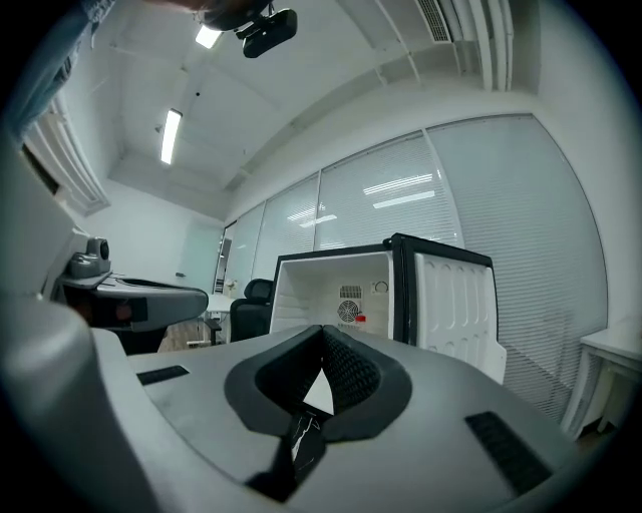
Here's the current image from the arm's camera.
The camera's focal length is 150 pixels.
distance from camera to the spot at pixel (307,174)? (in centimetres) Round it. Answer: 161cm
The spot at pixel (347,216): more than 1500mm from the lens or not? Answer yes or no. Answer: no
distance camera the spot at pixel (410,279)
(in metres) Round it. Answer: 0.26m
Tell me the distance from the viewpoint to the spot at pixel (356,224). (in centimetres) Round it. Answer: 111cm
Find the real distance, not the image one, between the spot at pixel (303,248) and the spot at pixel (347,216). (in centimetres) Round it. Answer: 50cm
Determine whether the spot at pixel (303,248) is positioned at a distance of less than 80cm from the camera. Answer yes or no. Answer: no
